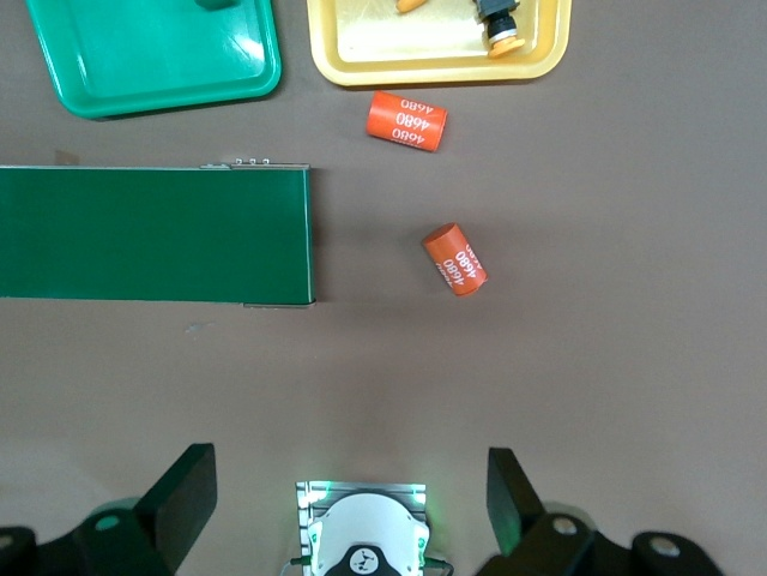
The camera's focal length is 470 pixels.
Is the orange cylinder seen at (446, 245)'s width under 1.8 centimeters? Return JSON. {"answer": false}
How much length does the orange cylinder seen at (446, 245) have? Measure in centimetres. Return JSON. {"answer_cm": 8.5}
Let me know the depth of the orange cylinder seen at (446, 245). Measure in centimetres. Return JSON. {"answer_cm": 53.5}
